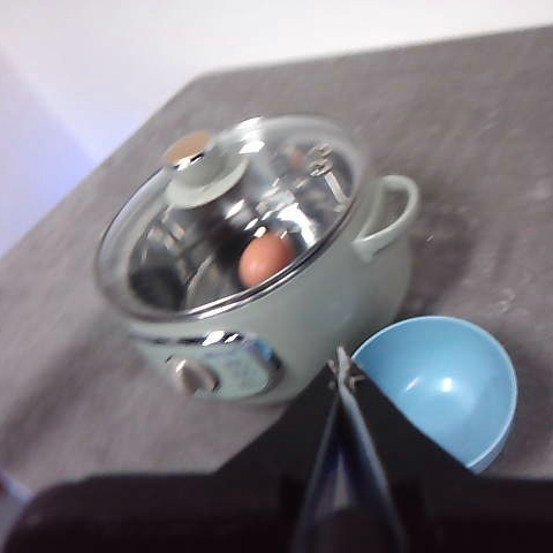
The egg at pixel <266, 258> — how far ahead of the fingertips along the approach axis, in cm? 30.3 cm
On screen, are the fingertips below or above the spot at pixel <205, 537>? above
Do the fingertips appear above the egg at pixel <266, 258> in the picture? no
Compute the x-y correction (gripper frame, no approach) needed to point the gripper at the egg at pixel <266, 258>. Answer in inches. 2.5 in left / 3.0 in down
